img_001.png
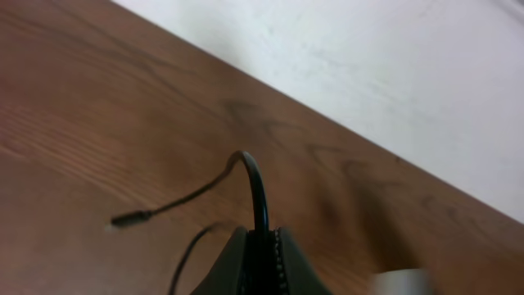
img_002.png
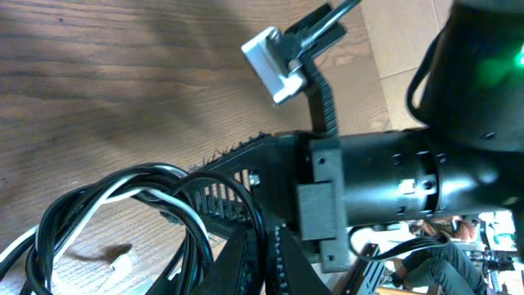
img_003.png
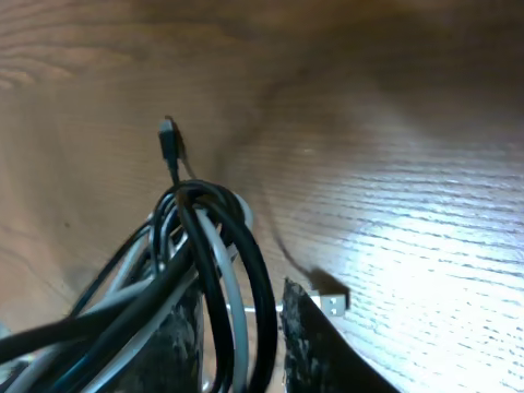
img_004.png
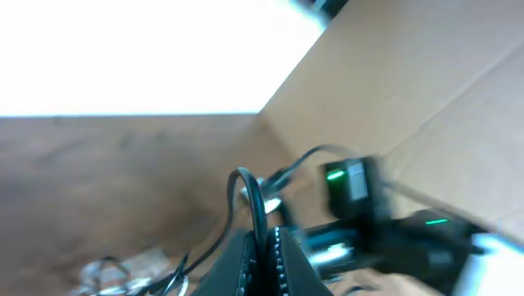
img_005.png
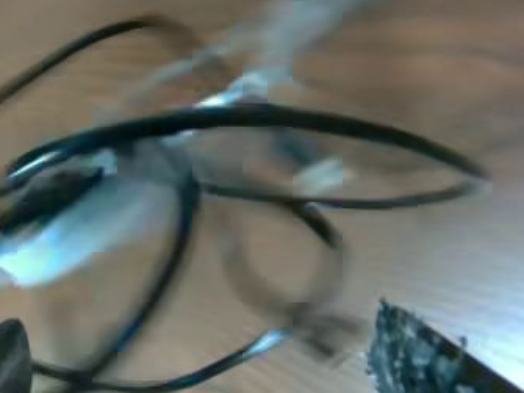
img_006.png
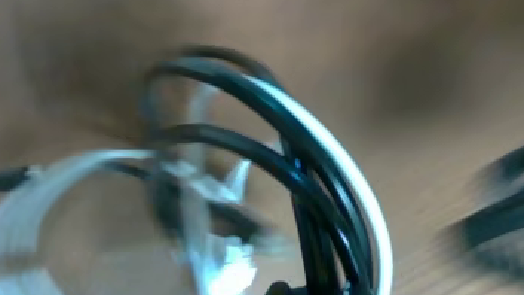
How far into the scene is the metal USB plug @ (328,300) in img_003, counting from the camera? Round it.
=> Its depth is about 0.18 metres.
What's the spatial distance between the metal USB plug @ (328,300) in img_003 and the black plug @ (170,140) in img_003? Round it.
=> Roughly 0.13 metres.
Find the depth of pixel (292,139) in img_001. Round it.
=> Close to 0.59 metres.
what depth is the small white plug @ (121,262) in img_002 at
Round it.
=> Roughly 0.22 metres.
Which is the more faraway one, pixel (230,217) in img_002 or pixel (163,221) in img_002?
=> Pixel (163,221) in img_002.
